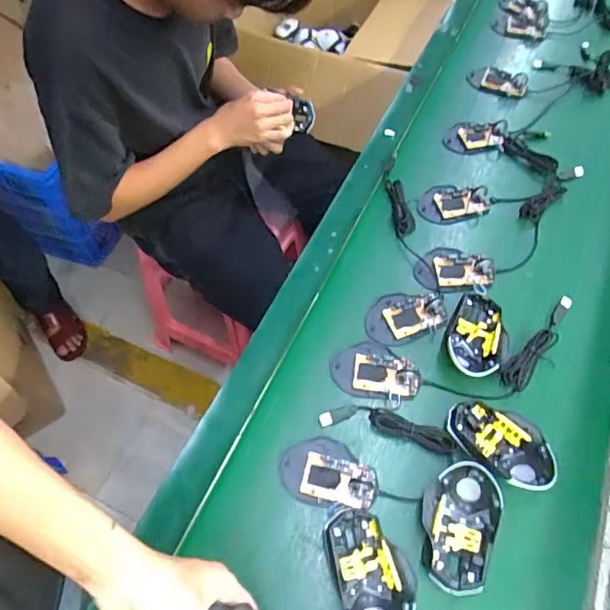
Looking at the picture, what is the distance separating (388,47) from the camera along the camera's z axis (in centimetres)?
106.7

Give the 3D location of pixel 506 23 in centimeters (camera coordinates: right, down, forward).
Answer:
(40.1, -56.0, 95.8)

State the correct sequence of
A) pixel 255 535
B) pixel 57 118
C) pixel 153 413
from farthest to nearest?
pixel 153 413, pixel 57 118, pixel 255 535

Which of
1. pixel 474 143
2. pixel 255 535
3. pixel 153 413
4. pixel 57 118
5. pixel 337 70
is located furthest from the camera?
pixel 153 413

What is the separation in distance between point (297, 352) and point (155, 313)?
0.748 metres

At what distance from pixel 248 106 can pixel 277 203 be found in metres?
0.322

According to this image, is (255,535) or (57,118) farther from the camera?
(57,118)

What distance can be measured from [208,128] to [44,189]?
71.6cm

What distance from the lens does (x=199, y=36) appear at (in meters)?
0.819

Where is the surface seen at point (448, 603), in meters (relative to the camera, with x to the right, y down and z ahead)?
(0.151, 0.313, 0.504)

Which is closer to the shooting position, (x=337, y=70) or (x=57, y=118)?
(x=57, y=118)

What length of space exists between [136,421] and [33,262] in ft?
1.635

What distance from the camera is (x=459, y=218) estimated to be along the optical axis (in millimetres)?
727

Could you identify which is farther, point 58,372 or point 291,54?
point 58,372

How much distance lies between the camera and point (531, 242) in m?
0.702

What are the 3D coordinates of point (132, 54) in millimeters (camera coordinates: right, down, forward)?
(-241, -349, 671)

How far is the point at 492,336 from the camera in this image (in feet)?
1.990

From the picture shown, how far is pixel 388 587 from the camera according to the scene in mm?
482

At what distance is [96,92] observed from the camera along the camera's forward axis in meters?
0.662

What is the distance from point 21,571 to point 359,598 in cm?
30.4

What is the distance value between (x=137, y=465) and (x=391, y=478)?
96.8cm

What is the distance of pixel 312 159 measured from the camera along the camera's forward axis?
1051 millimetres

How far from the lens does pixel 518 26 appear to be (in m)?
0.961
